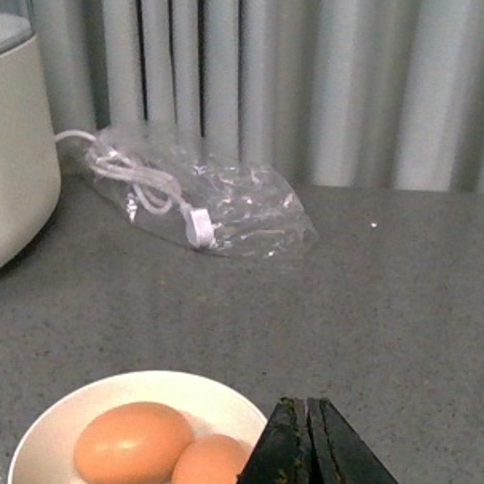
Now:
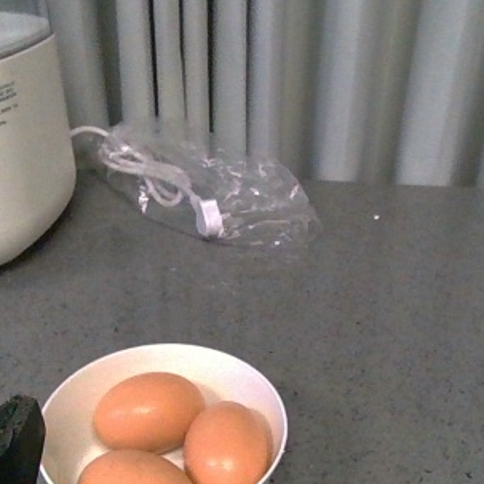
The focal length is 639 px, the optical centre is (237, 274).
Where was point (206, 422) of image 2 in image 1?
[194, 457]
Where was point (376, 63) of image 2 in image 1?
[373, 64]
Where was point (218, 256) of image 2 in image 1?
[209, 267]
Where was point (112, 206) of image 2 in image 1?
[100, 213]
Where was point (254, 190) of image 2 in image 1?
[247, 199]
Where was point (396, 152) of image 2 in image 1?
[394, 156]
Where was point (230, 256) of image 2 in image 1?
[222, 267]
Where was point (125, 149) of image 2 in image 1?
[113, 154]
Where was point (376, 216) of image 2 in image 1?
[373, 224]
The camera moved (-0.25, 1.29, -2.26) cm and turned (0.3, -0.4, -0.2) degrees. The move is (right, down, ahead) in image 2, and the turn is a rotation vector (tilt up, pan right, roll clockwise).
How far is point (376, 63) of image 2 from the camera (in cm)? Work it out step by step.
In image 1: (373, 64)
Lens distortion: small
With the camera's turn undone = (373, 64) rotated by (-0.3, 0.4, 0.2) degrees = (378, 68)
Disparity in y = 68 - 63 = 5 px, too small to triangulate
Estimated depth: about 65.3 cm
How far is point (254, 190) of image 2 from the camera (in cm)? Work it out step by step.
In image 1: (247, 199)
Lens distortion: small
With the camera's turn undone = (247, 199) rotated by (-0.3, 0.4, 0.2) degrees = (252, 202)
Disparity in y = 202 - 190 = 12 px
Pixels from centre = 202 - 274 = -72 px
Depth = (focal length * move down - pixels from centre * move ahead) / disparity = (639 * 1.29 - (-72) * (-2.26)) / 12 = (824.31 - 162.72) / 12 = 661.59 / 12 = 55.1 cm
